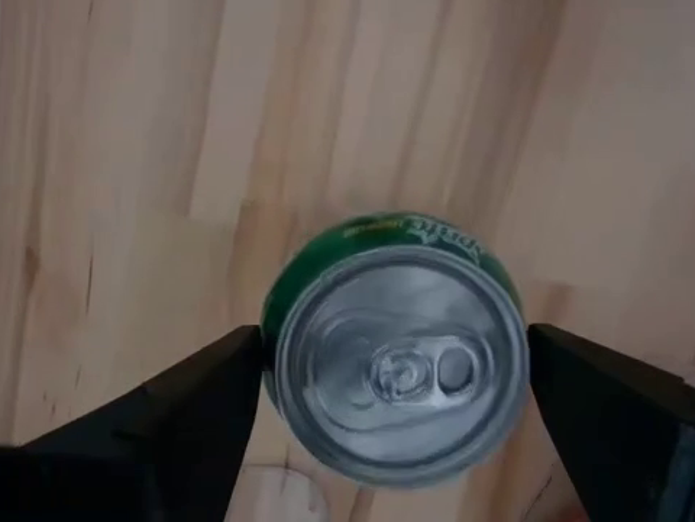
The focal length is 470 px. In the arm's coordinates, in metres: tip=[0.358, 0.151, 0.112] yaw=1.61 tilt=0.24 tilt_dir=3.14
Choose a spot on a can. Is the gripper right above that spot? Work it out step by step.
Can: pixel (396, 376)
Going straight down, the gripper lands at: (390, 347)
Gap right in the image ≈ 0.001 m
Gap up in the image ≈ -0.003 m
Image right, in the arm's axes = (cos(yaw), sin(yaw)) = (cos(1.61), sin(1.61)) = (-0.039, 0.999)
Image up, in the arm's axes = (-sin(yaw), cos(yaw)) = (-0.999, -0.039)
Move = gap right × image right + gap up × image up = 0.001 × (-0.039, 0.999) + (-0.003) × (-0.999, -0.039) = (0.003, 0.001) m
Target = tip + move = (0.358, 0.151) + (0.003, 0.001) = (0.361, 0.152) m
Length of the move = √(0.003² + 0.001²) = 0.003 m
Lined up (within 0.02 m)? 0.003 < 0.02, so yes
